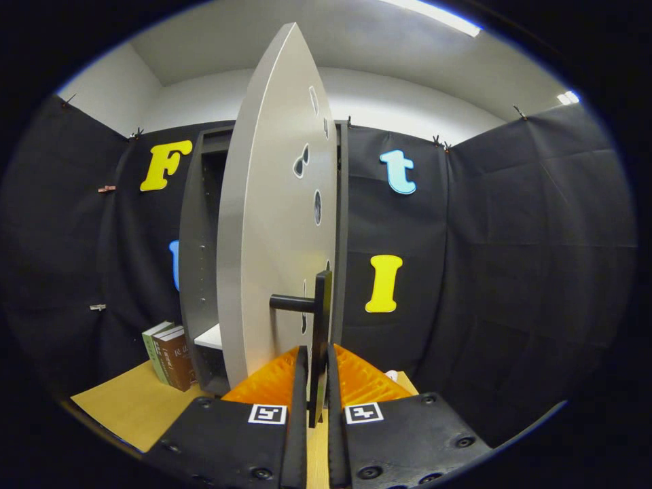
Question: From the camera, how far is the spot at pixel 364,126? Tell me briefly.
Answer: Maybe 0.889 m.

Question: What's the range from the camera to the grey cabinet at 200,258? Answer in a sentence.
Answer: Its depth is about 0.492 m.

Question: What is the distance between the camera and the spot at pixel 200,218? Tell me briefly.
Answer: 0.483 m or so.

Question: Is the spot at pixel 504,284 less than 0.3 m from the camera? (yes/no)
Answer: no

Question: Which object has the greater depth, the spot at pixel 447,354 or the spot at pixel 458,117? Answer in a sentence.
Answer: The spot at pixel 458,117 is the more distant one.

